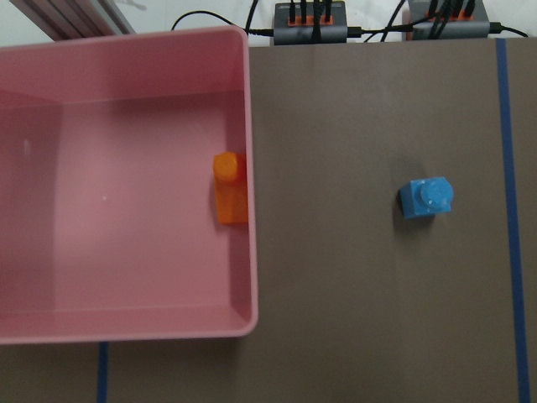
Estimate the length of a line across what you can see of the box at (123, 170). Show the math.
Actual span ≈ 23.8 cm
Edges: (119, 36), (129, 338)
Apparent span = √((129 - 119)² + (338 - 36)²) = 302 px
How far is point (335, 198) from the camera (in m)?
0.387
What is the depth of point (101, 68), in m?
0.358
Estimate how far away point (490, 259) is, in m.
0.369
